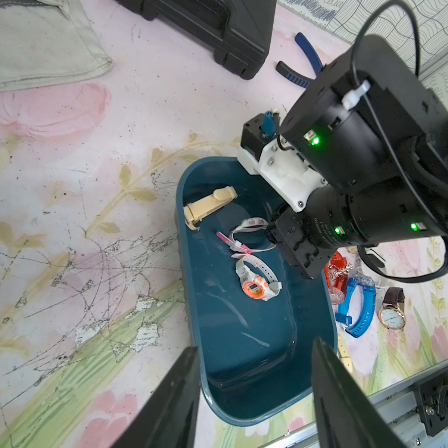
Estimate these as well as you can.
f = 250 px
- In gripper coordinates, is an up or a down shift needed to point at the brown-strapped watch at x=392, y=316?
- down
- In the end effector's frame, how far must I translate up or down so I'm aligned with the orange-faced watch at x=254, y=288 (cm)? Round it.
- down: 12 cm
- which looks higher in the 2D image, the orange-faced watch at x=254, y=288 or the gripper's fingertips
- the orange-faced watch at x=254, y=288
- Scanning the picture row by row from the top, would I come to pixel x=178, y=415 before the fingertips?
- no
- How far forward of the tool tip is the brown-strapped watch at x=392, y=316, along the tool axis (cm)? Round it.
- about 24 cm
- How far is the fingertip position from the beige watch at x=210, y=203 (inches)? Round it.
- about 8 in
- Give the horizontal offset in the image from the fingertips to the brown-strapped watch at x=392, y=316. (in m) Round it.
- right: 0.22 m
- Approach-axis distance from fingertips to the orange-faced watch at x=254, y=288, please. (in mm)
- about 168 mm
